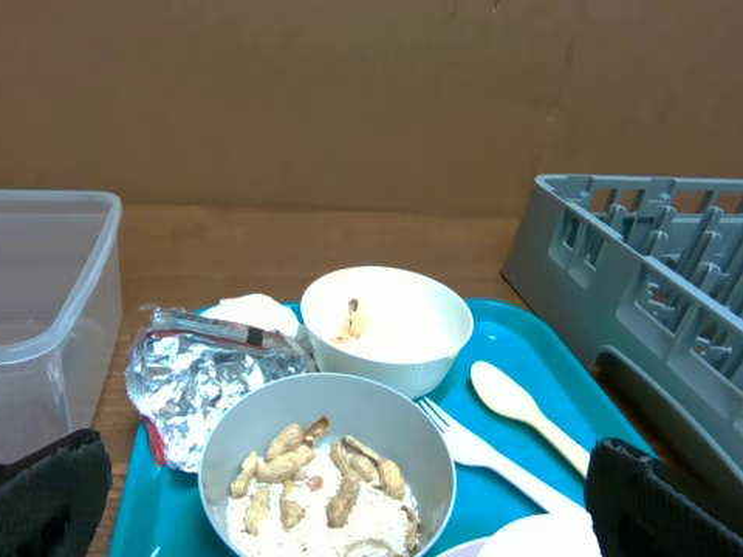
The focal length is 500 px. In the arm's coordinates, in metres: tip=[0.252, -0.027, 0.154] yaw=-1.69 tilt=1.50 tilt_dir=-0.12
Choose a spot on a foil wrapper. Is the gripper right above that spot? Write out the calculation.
Foil wrapper: at (197, 379)
Where the gripper would land: below the image
Gap right in the image ≈ -0.075 m
Gap up in the image ≈ 0.156 m
Image right, in the arm's axes = (cos(yaw), sin(yaw)) = (cos(-1.69), sin(-1.69)) = (-0.119, -0.993)
Image up, in the arm's axes = (-sin(yaw), cos(yaw)) = (0.993, -0.119)
Move = gap right × image right + gap up × image up = -0.075 × (-0.119, -0.993) + 0.156 × (0.993, -0.119) = (0.164, 0.056) m
Goal = tip + move = (0.252, -0.027) + (0.164, 0.056) = (0.416, 0.029) m
Length of the move = √(0.164² + 0.056²) = 0.173 m
Lined up (within 0.02 m)? 0.173 ≥ 0.02, so no
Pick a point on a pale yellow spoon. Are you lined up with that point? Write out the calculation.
Pale yellow spoon: at (528, 410)
Where the gripper would land: below the image
Gap right in the image ≈ 0.133 m
Gap up in the image ≈ 0.177 m
Image right, in the arm's axes = (cos(yaw), sin(yaw)) = (cos(-1.69), sin(-1.69)) = (-0.119, -0.993)
Image up, in the arm's axes = (-sin(yaw), cos(yaw)) = (0.993, -0.119)
Move = gap right × image right + gap up × image up = 0.133 × (-0.119, -0.993) + 0.177 × (0.993, -0.119) = (0.160, -0.153) m
Goal = tip + move = (0.252, -0.027) + (0.160, -0.153) = (0.412, -0.180) m
Length of the move = √(0.160² + (-0.153)²) = 0.221 m
Lined up (within 0.02 m)? 0.221 ≥ 0.02, so no
